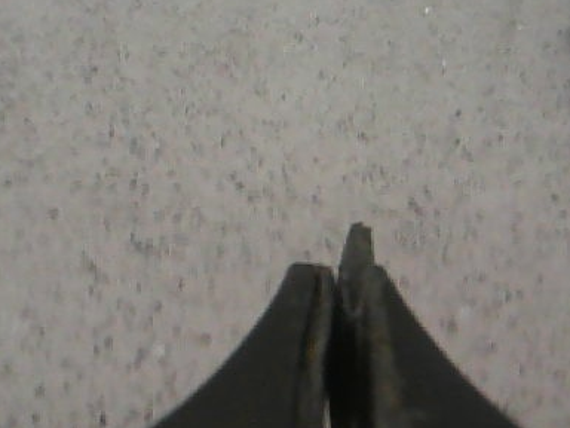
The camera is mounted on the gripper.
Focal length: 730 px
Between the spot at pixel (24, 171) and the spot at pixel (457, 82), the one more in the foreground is the spot at pixel (24, 171).
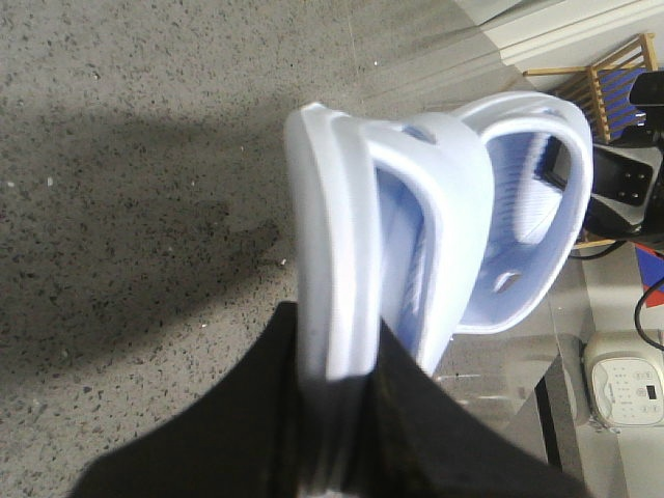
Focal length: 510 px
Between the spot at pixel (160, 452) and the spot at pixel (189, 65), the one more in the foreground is the spot at pixel (160, 452).
